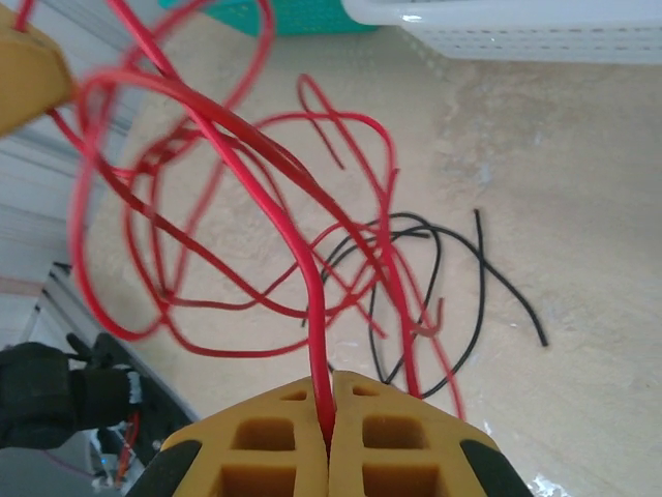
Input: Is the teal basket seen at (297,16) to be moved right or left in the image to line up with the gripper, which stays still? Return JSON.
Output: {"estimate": "right"}
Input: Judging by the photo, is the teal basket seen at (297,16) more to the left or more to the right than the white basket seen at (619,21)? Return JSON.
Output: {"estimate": "left"}
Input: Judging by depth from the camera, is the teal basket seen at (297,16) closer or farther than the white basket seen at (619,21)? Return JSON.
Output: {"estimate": "farther"}
